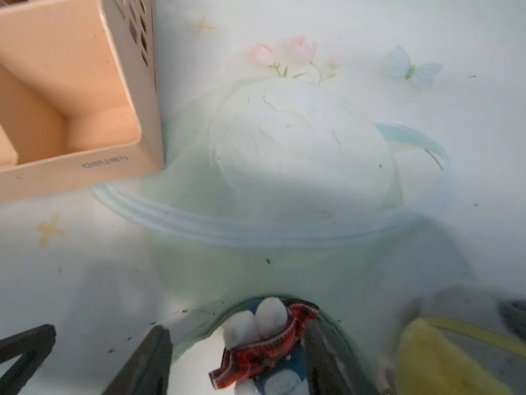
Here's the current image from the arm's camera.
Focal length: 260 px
- In this picture, how far from the camera is the tartan plush charm near (253, 358) in cm?
- Close to 12.5 centimetres.
- How far is the peach file rack near (10, 102) from the end effector fingertips in cm?
- About 18.1 centimetres straight-line.
- If I want the jaws centered on the tartan plush charm near (253, 358) vertically in the wrist view, how far up or down do I go in cm?
- Move 3.8 centimetres down.
